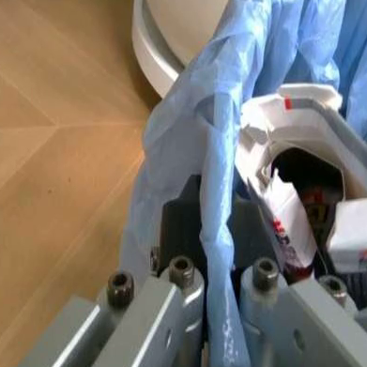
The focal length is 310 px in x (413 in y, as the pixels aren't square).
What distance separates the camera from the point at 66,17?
0.676 meters

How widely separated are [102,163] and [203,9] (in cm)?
25.6

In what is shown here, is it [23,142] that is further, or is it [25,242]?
[23,142]

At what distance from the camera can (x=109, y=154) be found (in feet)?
1.782

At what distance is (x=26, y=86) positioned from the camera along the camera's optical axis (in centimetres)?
57.3

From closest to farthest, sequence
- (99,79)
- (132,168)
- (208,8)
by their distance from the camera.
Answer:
(208,8)
(132,168)
(99,79)

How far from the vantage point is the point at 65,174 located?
0.509m

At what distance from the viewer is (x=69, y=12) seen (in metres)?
0.686

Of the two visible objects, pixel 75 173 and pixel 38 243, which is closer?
pixel 38 243

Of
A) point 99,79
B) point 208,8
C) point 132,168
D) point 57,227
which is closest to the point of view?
point 208,8

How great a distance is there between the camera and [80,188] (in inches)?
19.77

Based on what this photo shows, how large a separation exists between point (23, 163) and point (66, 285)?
7.18 inches

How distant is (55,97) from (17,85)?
7.3cm

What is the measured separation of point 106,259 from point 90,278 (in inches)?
1.23

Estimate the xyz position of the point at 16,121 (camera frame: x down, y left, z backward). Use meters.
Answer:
(-0.082, 0.295, -0.535)

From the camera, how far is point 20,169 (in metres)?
0.497

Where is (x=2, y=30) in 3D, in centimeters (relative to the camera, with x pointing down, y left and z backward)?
(-23.6, 37.3, -62.6)

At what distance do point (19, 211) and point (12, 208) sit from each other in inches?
0.46

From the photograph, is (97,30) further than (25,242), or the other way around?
(97,30)

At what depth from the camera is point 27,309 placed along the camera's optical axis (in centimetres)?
40.9

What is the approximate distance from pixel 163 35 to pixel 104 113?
16.4 centimetres

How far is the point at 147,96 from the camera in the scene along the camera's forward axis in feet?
2.035

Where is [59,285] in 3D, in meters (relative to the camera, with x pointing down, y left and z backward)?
(0.109, 0.177, -0.431)
